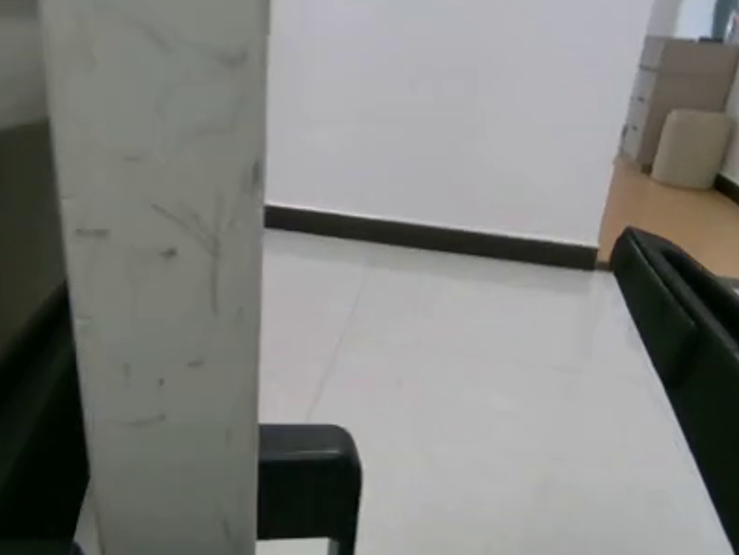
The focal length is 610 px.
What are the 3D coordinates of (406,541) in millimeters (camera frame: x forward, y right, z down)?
(895, 54, 393)

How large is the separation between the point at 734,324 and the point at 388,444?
0.954m

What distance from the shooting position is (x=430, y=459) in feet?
3.252

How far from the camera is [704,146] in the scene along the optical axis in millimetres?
2575

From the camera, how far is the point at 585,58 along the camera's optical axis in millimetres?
1432

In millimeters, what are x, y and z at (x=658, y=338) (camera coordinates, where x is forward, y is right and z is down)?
(108, 51, 11)

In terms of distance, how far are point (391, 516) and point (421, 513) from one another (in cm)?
4.7

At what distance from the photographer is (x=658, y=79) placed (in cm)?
265.7

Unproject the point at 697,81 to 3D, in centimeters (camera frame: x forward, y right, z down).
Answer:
(261.3, 138.3, -83.3)

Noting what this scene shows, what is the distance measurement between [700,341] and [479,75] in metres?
1.412

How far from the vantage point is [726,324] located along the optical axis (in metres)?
0.098

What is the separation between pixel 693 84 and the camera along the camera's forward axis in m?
2.623

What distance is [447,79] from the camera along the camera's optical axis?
1413 mm

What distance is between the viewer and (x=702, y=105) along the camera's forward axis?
2.646 m

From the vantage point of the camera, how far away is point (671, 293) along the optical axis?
4.15 inches
